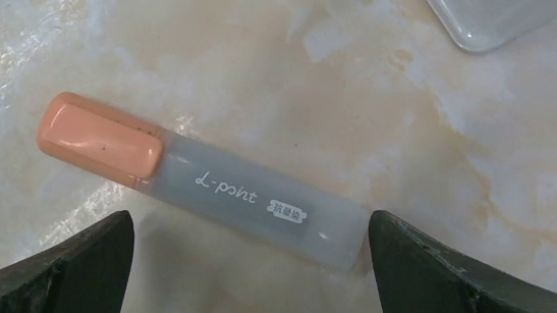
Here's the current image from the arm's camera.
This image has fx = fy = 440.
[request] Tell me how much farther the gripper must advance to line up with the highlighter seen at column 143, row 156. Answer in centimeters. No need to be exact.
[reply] 2
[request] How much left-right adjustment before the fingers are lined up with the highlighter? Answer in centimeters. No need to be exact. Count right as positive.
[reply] -4
